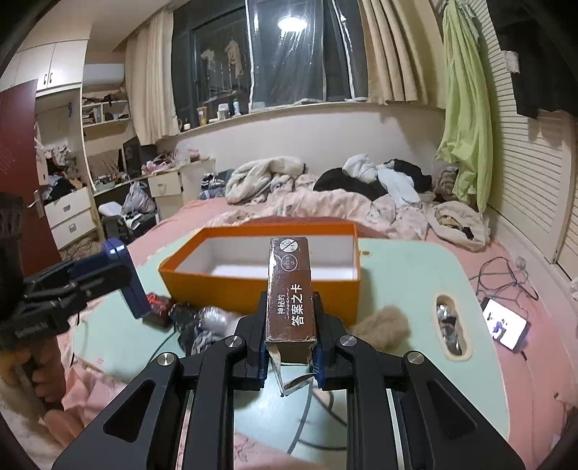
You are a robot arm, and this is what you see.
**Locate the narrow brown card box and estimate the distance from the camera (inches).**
(289,289), 3.6 inches

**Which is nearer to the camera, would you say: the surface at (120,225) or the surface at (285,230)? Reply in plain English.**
Measured from the camera, the closer of the surface at (120,225) and the surface at (285,230) is the surface at (285,230).

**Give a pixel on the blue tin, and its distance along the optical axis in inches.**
(137,296), 5.6 inches

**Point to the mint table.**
(397,260)

